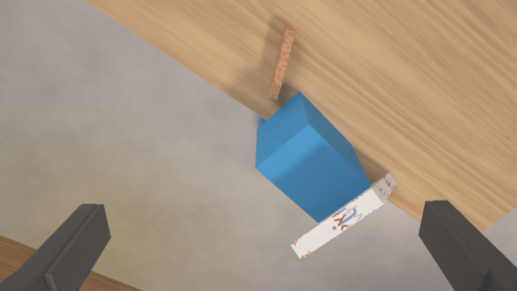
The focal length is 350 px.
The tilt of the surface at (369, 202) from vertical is 54 degrees.
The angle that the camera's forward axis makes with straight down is 28 degrees.
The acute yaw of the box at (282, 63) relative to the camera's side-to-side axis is 77 degrees.
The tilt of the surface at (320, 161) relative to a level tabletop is 0 degrees.
